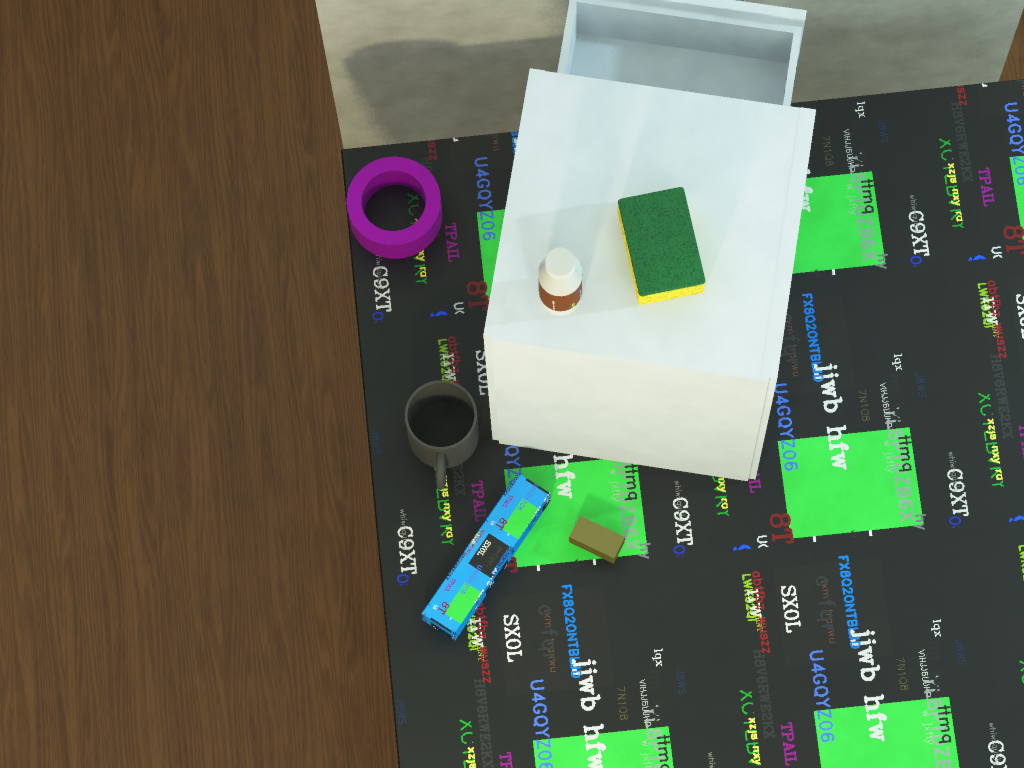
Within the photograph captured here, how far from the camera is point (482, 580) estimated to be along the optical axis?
354.2 centimetres

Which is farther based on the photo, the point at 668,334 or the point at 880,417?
the point at 880,417

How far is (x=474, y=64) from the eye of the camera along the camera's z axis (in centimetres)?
391.6

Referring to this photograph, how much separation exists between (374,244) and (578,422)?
35.8cm

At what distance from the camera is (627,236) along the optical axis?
3241 millimetres

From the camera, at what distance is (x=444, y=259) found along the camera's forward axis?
12.119 ft

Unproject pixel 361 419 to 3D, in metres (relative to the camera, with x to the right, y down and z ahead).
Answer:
(-0.217, 0.051, 4.498)

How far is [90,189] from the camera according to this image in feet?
15.12

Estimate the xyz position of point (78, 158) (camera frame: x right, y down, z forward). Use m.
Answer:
(-0.643, -0.334, 4.624)

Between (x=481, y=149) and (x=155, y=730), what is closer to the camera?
(x=481, y=149)

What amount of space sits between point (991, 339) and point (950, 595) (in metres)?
0.31

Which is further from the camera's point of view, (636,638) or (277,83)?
(277,83)

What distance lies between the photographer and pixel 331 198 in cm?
459.8

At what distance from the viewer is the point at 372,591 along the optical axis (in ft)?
14.51

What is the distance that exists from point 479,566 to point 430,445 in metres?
0.17

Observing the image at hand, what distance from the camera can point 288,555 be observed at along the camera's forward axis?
14.569 feet

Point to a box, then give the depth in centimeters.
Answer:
(486, 556), 355.0 centimeters

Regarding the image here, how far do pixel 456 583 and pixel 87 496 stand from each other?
108.0cm
